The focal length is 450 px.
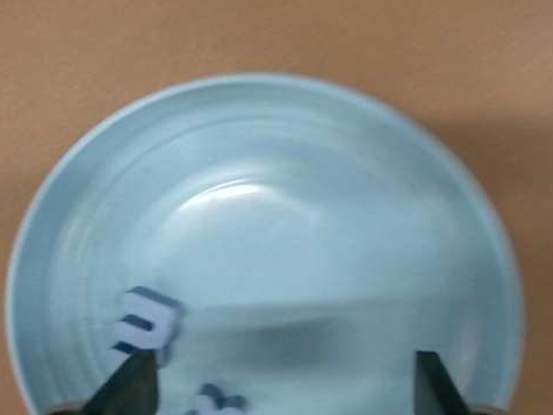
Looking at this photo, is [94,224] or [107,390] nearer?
[107,390]

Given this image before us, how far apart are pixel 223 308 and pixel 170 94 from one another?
0.092 meters

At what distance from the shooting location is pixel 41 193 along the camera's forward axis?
17.4 cm

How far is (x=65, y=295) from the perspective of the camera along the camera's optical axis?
19.7 cm

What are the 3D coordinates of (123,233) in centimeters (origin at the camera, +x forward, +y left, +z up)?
(19.6, 6.4, -1.1)

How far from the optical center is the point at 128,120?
168 mm

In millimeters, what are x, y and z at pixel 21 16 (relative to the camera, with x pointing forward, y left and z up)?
(192, 104, 78)

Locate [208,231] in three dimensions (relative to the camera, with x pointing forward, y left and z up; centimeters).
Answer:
(19.3, 2.8, -1.0)

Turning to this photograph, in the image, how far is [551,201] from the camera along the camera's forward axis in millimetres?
180

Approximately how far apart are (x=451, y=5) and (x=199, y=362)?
0.603ft

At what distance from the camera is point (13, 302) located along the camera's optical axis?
0.600ft

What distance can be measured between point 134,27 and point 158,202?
72 mm

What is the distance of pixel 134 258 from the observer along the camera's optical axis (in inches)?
7.80

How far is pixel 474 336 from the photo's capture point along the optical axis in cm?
17.5

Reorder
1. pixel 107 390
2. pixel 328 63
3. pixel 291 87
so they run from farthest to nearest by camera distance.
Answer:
pixel 328 63 → pixel 291 87 → pixel 107 390

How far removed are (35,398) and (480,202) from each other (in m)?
0.191

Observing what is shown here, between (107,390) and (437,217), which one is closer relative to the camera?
(107,390)

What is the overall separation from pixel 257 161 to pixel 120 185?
2.24 inches

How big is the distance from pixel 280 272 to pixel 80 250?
0.084 meters

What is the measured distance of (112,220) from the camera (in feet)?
0.635

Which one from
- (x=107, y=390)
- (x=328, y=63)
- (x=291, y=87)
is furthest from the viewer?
(x=328, y=63)

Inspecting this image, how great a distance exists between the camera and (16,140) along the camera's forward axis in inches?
7.91

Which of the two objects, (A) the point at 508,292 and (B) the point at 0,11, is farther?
(B) the point at 0,11
